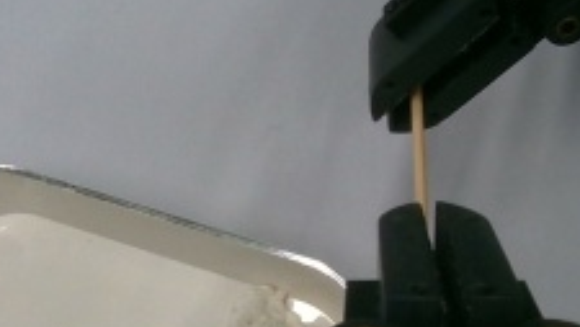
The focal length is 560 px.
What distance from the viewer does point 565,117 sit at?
0.179m

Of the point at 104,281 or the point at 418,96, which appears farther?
the point at 104,281

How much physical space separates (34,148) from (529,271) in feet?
0.553

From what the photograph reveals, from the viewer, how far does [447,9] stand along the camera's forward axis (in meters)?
0.123

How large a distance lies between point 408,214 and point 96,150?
0.434 ft

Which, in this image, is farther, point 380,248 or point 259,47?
point 259,47

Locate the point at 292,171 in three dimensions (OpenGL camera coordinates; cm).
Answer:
(0.1, -0.3, -18.6)

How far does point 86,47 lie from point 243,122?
0.070m

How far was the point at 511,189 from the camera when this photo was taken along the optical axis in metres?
0.171

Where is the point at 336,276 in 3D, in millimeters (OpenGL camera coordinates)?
(13, -30, -148)

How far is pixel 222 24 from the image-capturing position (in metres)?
0.220

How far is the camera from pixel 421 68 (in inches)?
5.14

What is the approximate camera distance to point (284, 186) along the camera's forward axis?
7.25 inches

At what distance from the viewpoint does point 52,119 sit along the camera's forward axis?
21.1 centimetres

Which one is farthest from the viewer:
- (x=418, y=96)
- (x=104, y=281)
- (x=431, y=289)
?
(x=104, y=281)

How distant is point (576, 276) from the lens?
0.154 meters

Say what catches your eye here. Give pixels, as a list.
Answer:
- skewer [418,163]
